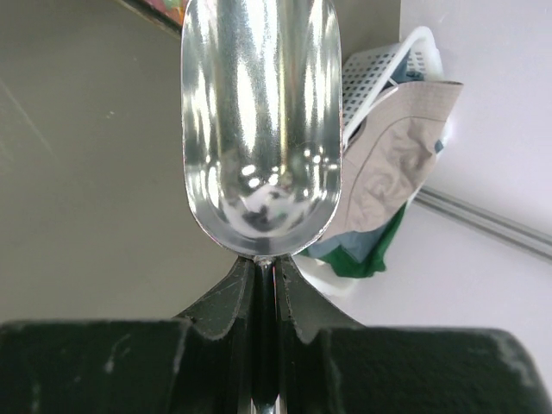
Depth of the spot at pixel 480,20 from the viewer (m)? Approximately 0.454 m.
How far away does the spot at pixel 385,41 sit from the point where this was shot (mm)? Approximately 529 mm.
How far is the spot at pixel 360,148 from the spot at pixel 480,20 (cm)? I get 23.8 cm.
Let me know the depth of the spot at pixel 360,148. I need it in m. About 0.465 m.
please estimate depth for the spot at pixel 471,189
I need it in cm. Somewhere near 61.5 cm.
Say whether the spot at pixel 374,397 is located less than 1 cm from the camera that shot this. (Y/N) N
